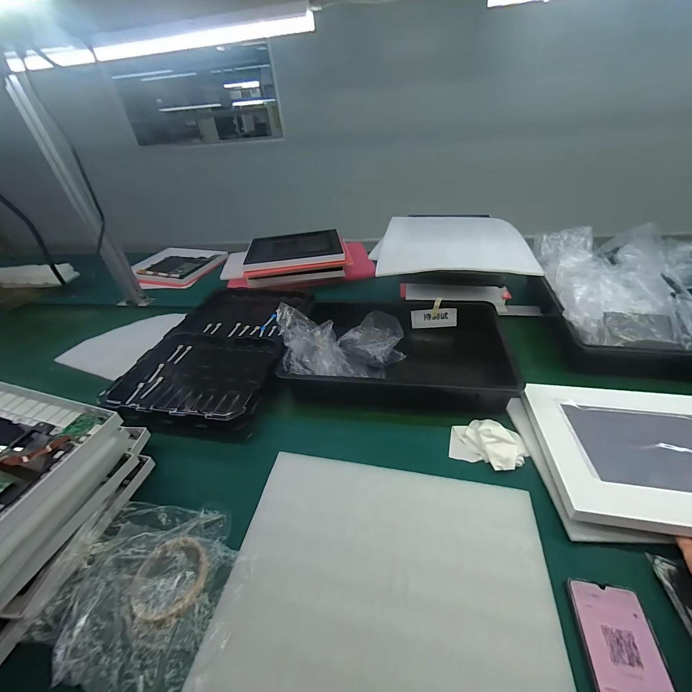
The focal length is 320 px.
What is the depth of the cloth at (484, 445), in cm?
51.0
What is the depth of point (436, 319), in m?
0.773
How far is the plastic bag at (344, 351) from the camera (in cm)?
66.9
